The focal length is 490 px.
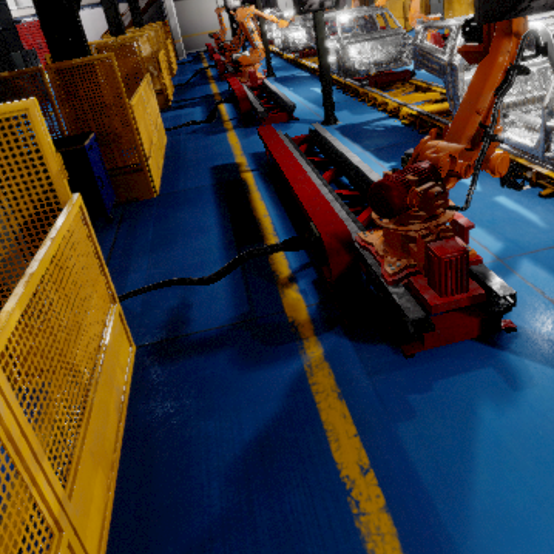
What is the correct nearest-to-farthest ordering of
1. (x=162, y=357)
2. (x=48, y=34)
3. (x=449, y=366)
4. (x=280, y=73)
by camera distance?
(x=449, y=366), (x=162, y=357), (x=48, y=34), (x=280, y=73)

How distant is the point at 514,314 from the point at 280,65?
17492 mm

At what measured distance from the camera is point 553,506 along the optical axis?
107 inches

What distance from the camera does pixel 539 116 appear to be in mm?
6992

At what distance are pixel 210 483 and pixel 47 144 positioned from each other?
252 centimetres

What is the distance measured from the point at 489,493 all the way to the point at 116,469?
2265 mm

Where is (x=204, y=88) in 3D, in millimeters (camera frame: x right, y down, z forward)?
(-2584, -6766, 16968)

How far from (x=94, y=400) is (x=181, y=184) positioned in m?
5.55

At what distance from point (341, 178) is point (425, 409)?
178 inches

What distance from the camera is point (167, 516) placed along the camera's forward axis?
305 cm

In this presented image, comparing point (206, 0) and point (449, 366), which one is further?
point (206, 0)

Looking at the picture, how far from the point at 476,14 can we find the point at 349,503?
305 cm

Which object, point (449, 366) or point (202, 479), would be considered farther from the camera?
point (449, 366)

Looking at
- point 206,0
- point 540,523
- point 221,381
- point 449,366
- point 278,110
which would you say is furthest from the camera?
point 206,0

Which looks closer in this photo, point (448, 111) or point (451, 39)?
point (451, 39)

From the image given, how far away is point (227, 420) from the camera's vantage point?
3589mm

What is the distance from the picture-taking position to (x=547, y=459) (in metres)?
2.94

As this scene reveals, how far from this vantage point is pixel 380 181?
362cm

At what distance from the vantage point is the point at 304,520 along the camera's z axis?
113 inches

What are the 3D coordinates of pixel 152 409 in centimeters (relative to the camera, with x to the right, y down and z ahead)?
(-93, 96, 380)

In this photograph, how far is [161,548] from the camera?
2886 mm

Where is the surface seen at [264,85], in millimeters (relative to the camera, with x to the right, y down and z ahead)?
(-359, -5640, 13912)

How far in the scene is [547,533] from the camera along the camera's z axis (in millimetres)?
2608
